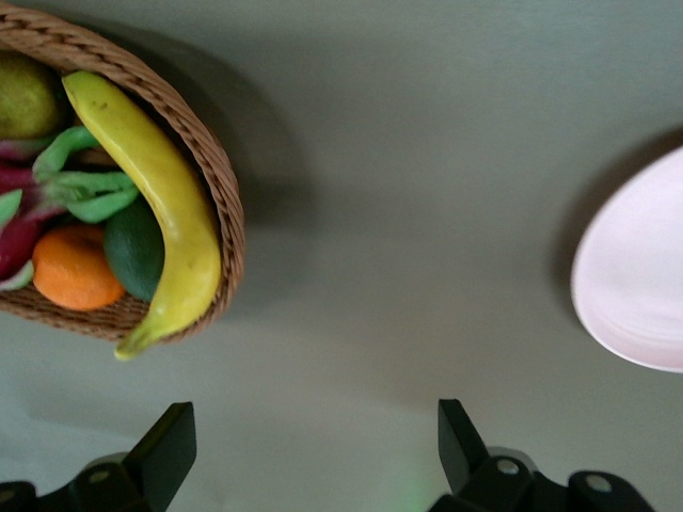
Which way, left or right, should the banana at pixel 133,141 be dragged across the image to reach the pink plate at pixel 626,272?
right
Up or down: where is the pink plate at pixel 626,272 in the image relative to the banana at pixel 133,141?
down
